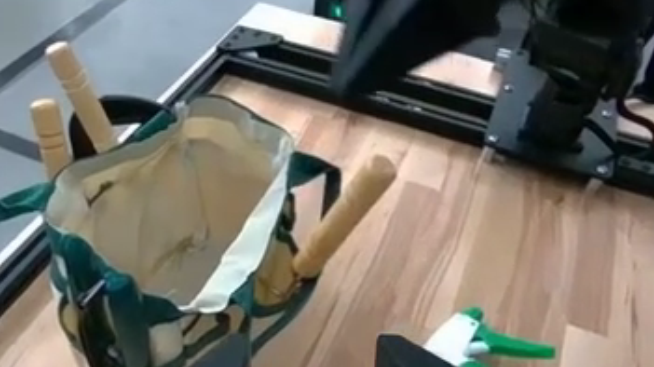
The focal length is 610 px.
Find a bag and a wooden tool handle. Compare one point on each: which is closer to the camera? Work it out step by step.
Bag: at (168, 209), depth ≈ 47.6 cm
Wooden tool handle: at (43, 110), depth ≈ 36.4 cm
Compare the depths: 36.4 < 47.6
Closer: wooden tool handle
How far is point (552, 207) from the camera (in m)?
0.588
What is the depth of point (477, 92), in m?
0.682
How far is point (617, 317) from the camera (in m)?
0.499
